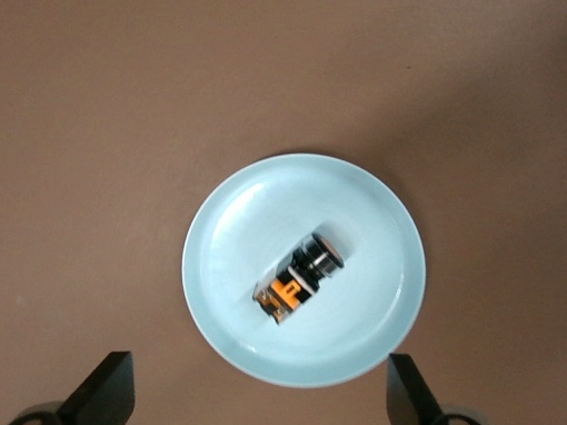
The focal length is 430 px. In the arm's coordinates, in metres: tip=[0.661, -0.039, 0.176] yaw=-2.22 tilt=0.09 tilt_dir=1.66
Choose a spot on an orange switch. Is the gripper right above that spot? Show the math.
Orange switch: at (299, 277)
Spot straight below the gripper: (286, 271)
Offset right in the image ≈ 0.009 m
Offset up in the image ≈ -0.004 m
Image right, in the arm's axes = (cos(yaw), sin(yaw)) = (cos(-2.22), sin(-2.22)) = (-0.605, -0.797)
Image up, in the arm's axes = (-sin(yaw), cos(yaw)) = (0.797, -0.605)
Move = offset right · image right + offset up · image up = 0.009 · (-0.605, -0.797) + (-0.004) · (0.797, -0.605) = (-0.009, -0.005) m
New position = tip + move = (0.661, -0.039) + (-0.009, -0.005) = (0.652, -0.044) m
Length of the move = √((-0.009)² + (-0.005)²) = 0.010 m
Lined up (within 0.02 m)? 0.010 < 0.02, so yes
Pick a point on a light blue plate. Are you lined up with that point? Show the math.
Light blue plate: at (241, 230)
Spot straight below the gripper: (286, 271)
Offset right in the image ≈ -0.037 m
Offset up in the image ≈ 0.024 m
Image right, in the arm's axes = (cos(yaw), sin(yaw)) = (cos(-2.22), sin(-2.22)) = (-0.605, -0.797)
Image up, in the arm's axes = (-sin(yaw), cos(yaw)) = (0.797, -0.605)
Move = offset right · image right + offset up · image up = -0.037 · (-0.605, -0.797) + 0.024 · (0.797, -0.605) = (0.042, 0.015) m
New position = tip + move = (0.661, -0.039) + (0.042, 0.015) = (0.703, -0.024) m
Length of the move = √(0.042² + 0.015²) = 0.045 m
Lined up (within 0.02 m)? 0.045 ≥ 0.02, so no
